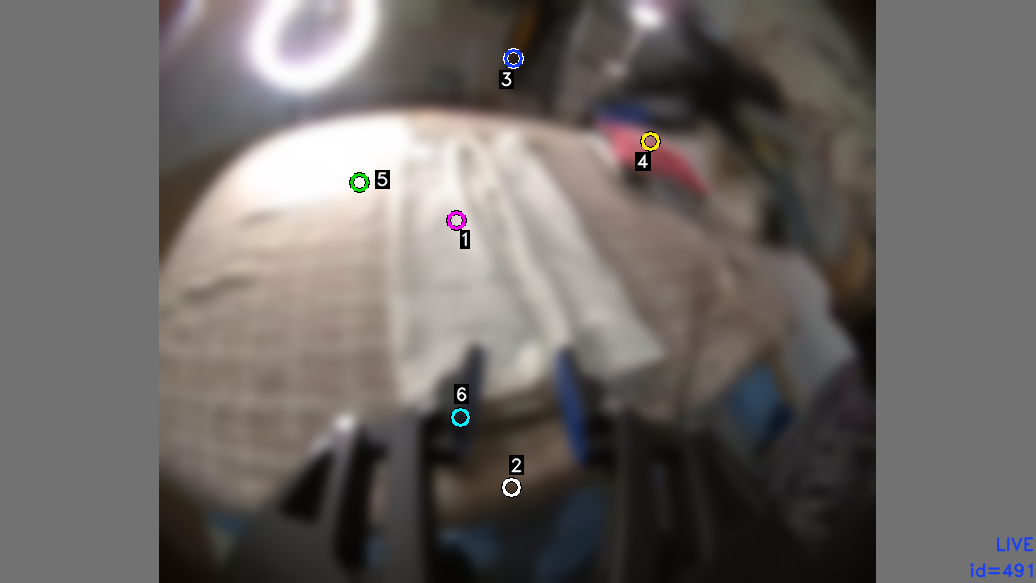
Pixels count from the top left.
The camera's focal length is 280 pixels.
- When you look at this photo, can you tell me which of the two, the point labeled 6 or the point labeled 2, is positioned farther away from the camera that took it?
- the point labeled 2
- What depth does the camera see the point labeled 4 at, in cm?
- 49.4 centimeters
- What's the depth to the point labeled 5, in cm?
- 28.9 centimeters
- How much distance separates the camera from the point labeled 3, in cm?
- 88.3 centimeters
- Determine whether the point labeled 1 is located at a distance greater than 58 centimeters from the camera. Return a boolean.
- false
